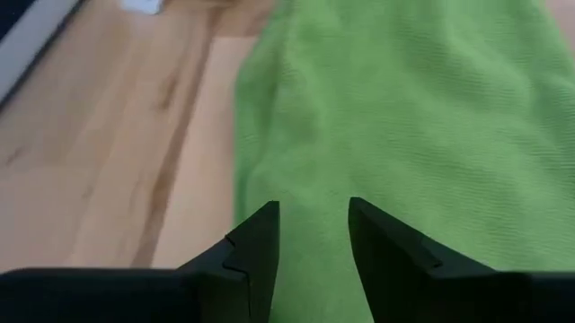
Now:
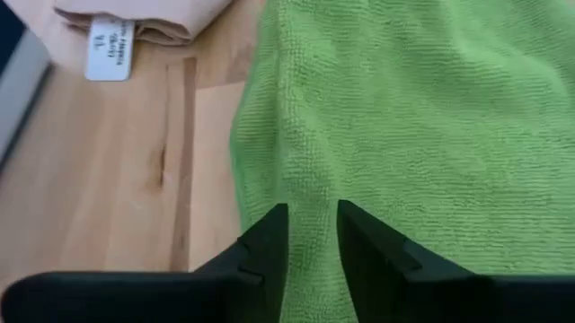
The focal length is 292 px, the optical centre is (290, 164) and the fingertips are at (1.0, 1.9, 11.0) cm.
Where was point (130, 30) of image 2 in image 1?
out of view
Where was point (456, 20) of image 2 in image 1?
[451, 17]
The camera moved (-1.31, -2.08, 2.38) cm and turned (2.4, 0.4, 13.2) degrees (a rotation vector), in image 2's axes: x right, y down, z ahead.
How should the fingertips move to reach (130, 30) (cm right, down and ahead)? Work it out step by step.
Match in image 1: out of view, so can't triangulate
Estimated depth ≈ 20.7 cm
Right of the camera = (x − centre x) × depth / focal length = (130 − 290) × 20.7 / 292 = -11.3 cm
Down from the camera = (y − centre y) × depth / focal length = (30 − 164) × 20.7 / 292 = -9.5 cm
From the fingertips = (right, down, depth) − fingertips = (-11.3, -9.5, 20.7) − (1.0, 1.9, 11.0) = (-12.3, -11.4, 9.7) cm
Would closing now pinch that exact spot? no
